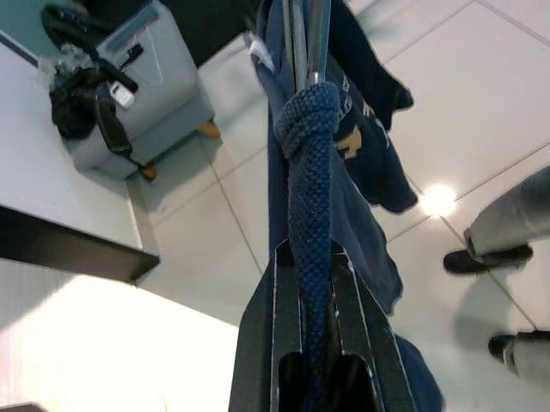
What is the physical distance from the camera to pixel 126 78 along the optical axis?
3.755 feet

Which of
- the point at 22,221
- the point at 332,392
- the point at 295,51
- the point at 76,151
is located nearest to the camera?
the point at 332,392

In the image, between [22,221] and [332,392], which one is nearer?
[332,392]

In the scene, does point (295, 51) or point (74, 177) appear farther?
point (74, 177)

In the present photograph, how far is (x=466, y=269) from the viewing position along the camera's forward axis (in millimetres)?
879

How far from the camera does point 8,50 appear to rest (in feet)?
3.922

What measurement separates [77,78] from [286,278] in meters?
1.275

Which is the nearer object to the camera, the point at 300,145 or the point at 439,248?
the point at 300,145

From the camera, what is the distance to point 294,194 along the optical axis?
0.081 metres

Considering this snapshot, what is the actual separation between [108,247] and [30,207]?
0.232 m

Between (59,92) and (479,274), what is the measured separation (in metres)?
1.308

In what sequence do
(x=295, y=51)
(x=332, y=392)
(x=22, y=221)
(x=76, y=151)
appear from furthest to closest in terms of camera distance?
(x=76, y=151) > (x=22, y=221) > (x=295, y=51) > (x=332, y=392)

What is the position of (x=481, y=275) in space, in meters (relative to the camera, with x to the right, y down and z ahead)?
(0.519, 0.180, 0.878)

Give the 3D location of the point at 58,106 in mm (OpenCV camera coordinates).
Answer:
(-670, -301, 1054)

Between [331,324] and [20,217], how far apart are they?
1.027 metres

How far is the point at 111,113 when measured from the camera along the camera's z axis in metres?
1.093

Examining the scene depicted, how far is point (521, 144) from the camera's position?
3.153 ft

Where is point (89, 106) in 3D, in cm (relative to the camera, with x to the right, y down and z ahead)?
(-59.1, -31.0, 108.9)

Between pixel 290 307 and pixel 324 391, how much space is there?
0.018 metres

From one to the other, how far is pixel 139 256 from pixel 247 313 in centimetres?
116.9

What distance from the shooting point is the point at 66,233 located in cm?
94.2

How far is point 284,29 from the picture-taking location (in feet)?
0.373

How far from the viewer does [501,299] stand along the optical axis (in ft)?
2.759
